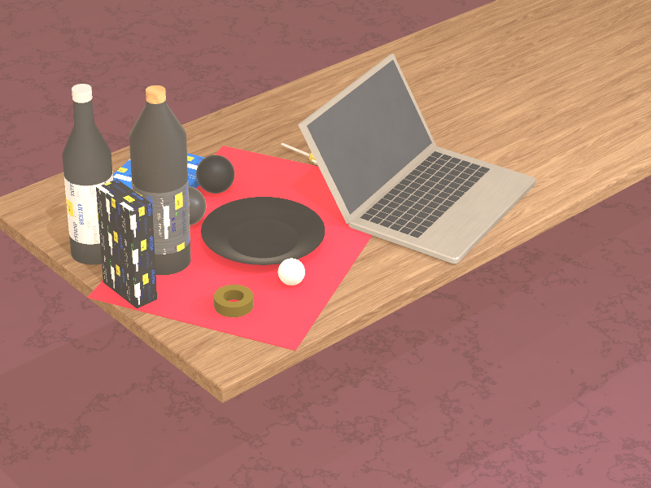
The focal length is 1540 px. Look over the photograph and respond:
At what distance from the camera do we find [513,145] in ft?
9.287

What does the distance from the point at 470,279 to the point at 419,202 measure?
107.3cm

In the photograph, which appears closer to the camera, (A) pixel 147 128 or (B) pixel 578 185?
(A) pixel 147 128

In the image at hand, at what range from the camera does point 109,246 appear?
2382mm

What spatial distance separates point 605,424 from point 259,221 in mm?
1046

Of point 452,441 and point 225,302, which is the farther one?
point 452,441

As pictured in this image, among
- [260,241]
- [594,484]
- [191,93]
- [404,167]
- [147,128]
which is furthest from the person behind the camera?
[191,93]

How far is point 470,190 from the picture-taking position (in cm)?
267.1

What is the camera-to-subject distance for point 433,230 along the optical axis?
256.5cm

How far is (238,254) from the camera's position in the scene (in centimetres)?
250.7

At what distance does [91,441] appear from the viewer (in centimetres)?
317.5

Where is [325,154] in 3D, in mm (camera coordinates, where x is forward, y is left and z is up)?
(2565, -1, 148)

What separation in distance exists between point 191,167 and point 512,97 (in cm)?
67.5

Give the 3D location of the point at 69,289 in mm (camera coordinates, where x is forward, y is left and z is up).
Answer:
(3615, 600, -108)

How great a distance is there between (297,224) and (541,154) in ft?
1.673

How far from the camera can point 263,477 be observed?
3.093 meters

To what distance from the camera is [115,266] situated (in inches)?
94.05
